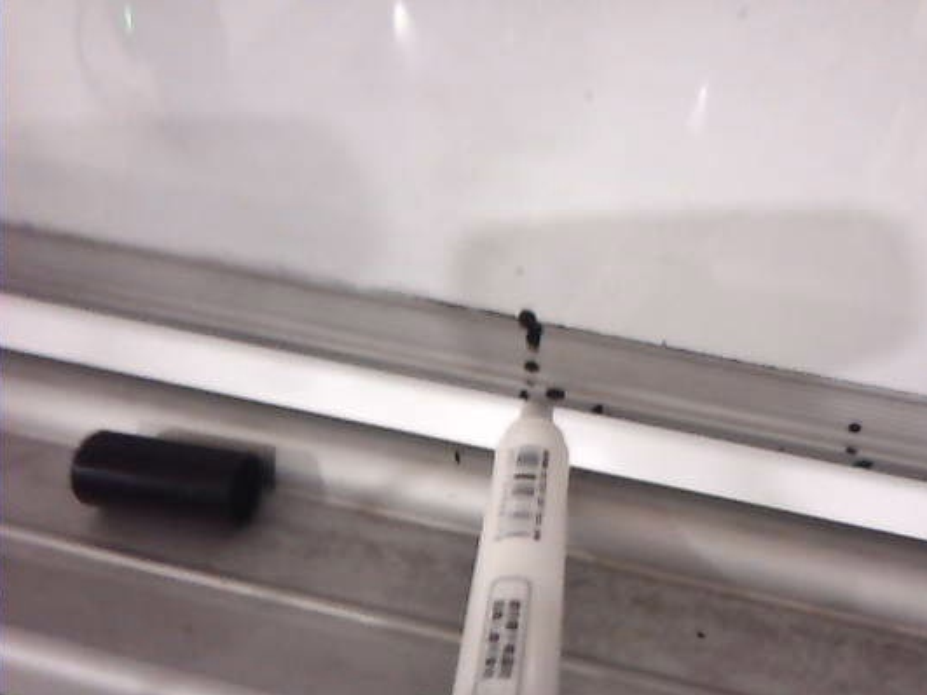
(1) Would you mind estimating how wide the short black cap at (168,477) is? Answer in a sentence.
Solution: To grasp the short black cap at (168,477), the gripper must open about 1.6 cm.
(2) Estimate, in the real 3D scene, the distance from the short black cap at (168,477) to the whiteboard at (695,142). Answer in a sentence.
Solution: The segment joining the short black cap at (168,477) and the whiteboard at (695,142) has a length of 11.7 cm.
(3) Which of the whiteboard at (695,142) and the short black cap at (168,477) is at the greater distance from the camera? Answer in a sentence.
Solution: Given the whiteboard at (695,142) and the short black cap at (168,477), the farther one from the lens is the short black cap.
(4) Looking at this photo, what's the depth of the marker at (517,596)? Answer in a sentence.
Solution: The camera is separated from the marker at (517,596) by 12.1 cm.
